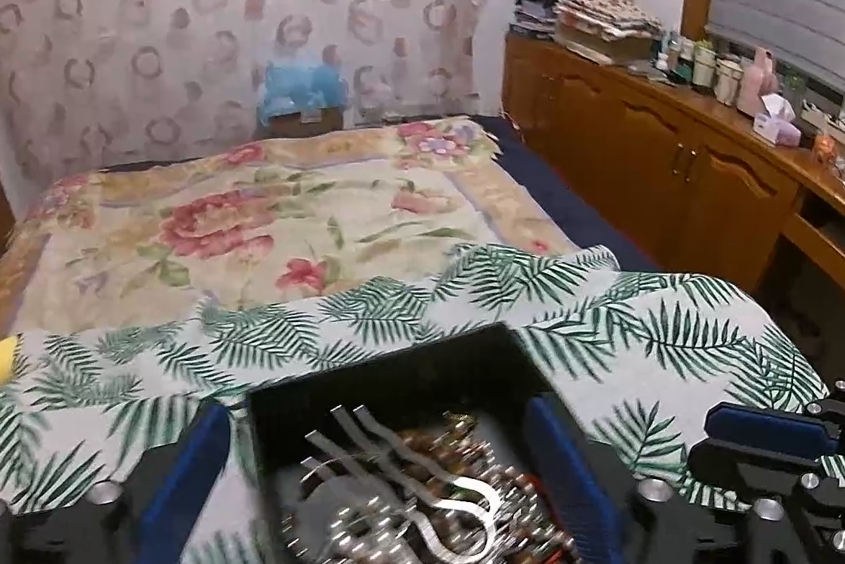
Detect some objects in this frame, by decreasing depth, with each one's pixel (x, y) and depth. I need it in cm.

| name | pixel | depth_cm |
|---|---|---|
| wooden cabinet | [529, 89] | 181.4 |
| blue plastic bag | [290, 89] | 172.9 |
| cardboard box | [324, 120] | 168.1 |
| wooden cabinet | [581, 132] | 154.9 |
| cardboard box | [594, 47] | 135.7 |
| wooden cabinet | [650, 148] | 122.7 |
| wooden cabinet | [736, 204] | 93.5 |

